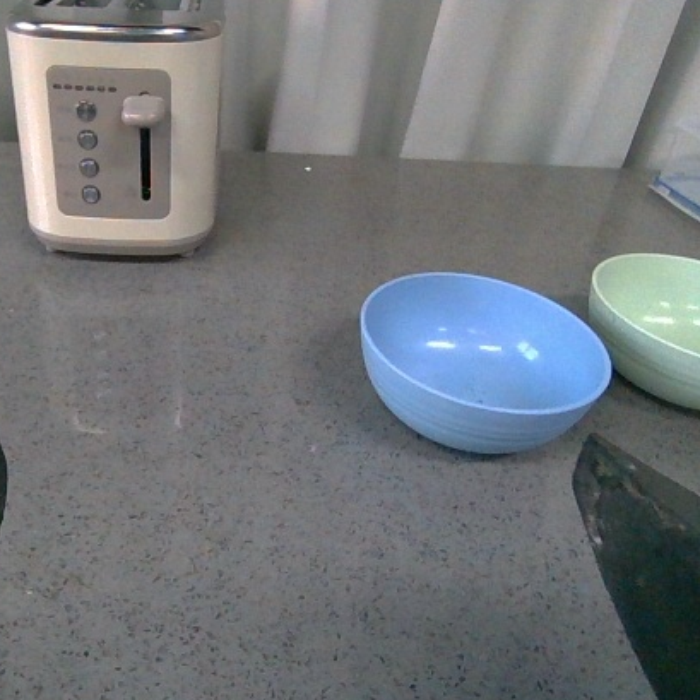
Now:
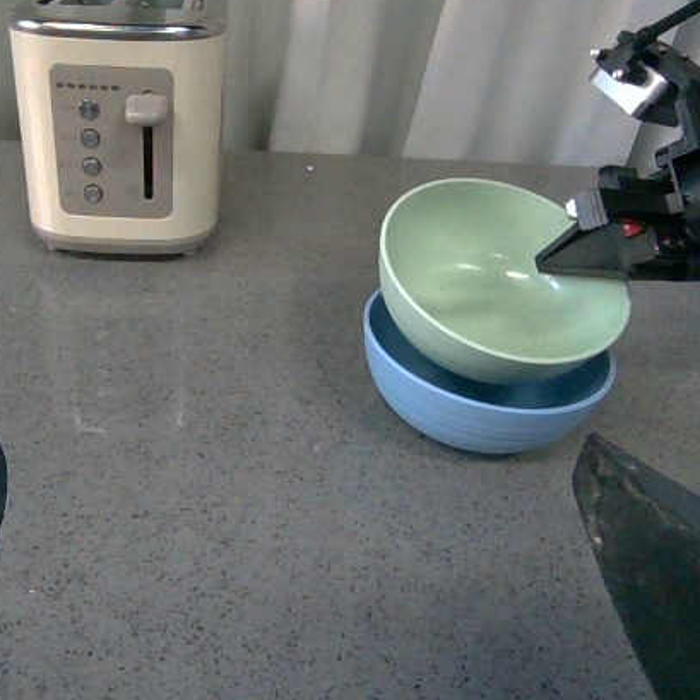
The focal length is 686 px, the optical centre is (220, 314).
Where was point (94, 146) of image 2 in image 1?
[92, 147]
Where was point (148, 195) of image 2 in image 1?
[145, 197]
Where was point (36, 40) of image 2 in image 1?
[34, 41]
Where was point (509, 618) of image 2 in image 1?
[505, 618]
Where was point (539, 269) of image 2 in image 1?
moved
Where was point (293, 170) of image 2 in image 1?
[291, 170]
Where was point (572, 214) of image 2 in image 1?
moved
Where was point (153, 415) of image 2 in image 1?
[150, 415]
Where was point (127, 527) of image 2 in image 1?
[124, 528]
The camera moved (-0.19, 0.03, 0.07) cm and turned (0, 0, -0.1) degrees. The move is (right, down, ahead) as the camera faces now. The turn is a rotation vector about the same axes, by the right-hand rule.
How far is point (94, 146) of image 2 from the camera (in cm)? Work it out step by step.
Same point in image 1: (92, 147)
Lens distortion: small
Corrected for the turn = (92, 147) rotated by (0, 0, 0.1) degrees = (92, 147)
Parallax in x = 92 - 94 = -2 px, too small to triangulate
Depth: about 48.1 cm
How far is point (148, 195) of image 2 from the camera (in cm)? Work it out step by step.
Same point in image 1: (145, 197)
Lens distortion: small
Corrected for the turn = (145, 197) rotated by (0, 0, 0.1) degrees = (145, 197)
Parallax in x = 145 - 148 = -3 px, too small to triangulate
Depth: about 50.2 cm
